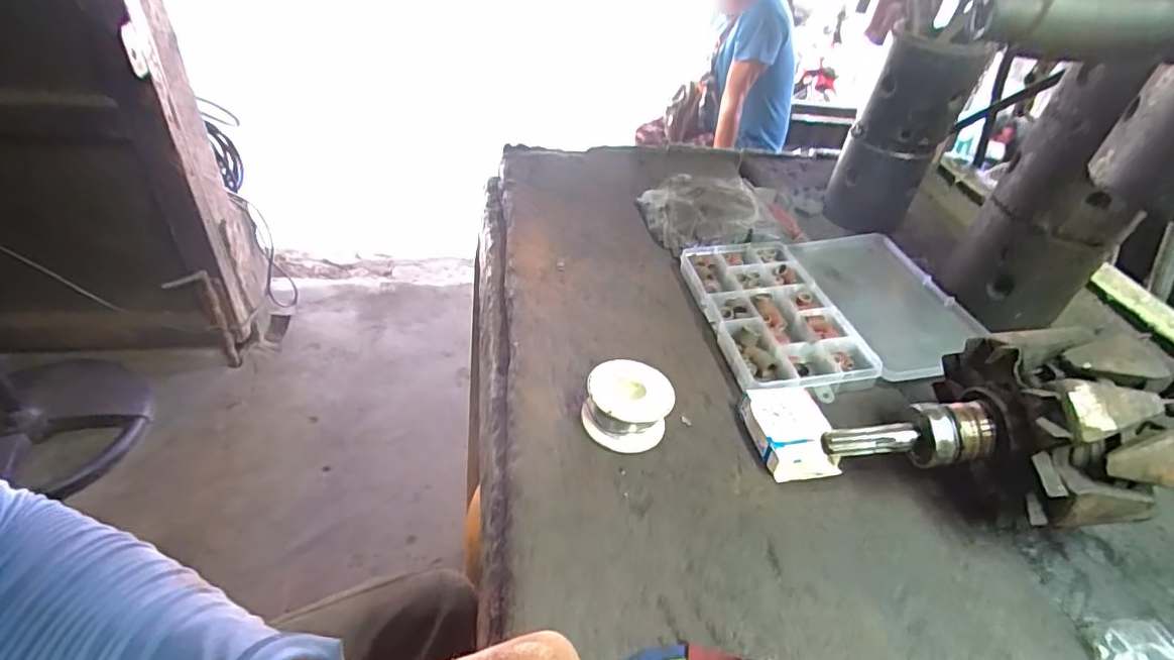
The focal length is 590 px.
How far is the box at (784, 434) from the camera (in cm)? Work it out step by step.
Edges: (777, 388), (799, 481)
Real span ≈ 6.0 cm
Apparent span = √((799 − 777)² + (481 − 388)²) = 96 px
Distance = focal length × real span ÷ apparent span = 590 × 6.0 ÷ 96 = 36.9 cm
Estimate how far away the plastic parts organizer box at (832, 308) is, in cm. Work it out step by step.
Edges: (719, 349), (988, 331)
Real span ≈ 21.6 cm
Apparent span = √((988 − 719)² + (349 − 331)²) = 270 px
Distance = focal length × real span ÷ apparent span = 590 × 21.6 ÷ 270 = 47.2 cm
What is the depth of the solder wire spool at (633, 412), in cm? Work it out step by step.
Edges: (581, 406), (674, 406)
Real span ≈ 5.9 cm
Apparent span = 674 − 581 = 93 px
Distance = focal length × real span ÷ apparent span = 590 × 5.9 ÷ 93 = 37.4 cm
